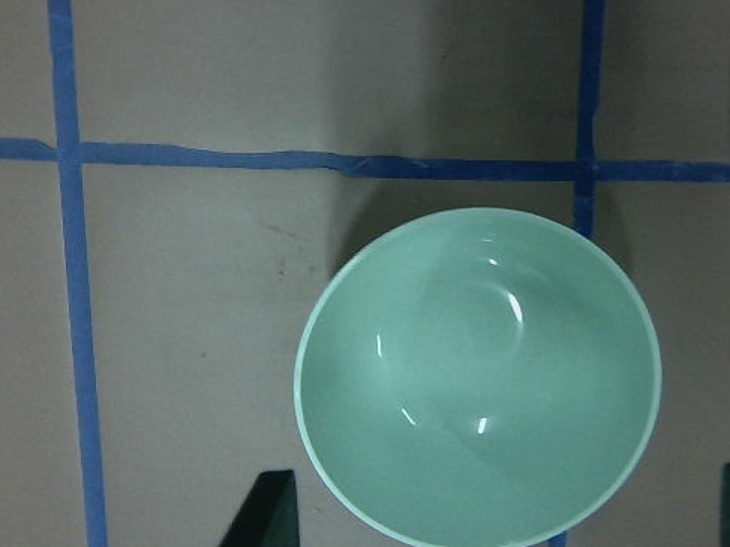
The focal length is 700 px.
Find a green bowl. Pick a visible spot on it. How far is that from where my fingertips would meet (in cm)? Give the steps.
Where the fingertips would meet: at (504, 482), depth ~ 16.0 cm
Green bowl: at (478, 373), depth ~ 34.9 cm
Ahead = object depth - fingertip depth = 34.9 - 16.0 = 18.9 cm
Right of the fingertips ~ 0.2 cm
Down from the fingertips ~ 1.3 cm
Total distance = sqrt(ahead**2 + right**2 + down**2) = sqrt(18.9**2 + 0.2**2 + 1.3**2) = 18.9 cm
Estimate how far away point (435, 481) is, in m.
0.322
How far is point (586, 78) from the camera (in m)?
0.328
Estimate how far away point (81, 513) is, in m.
0.353
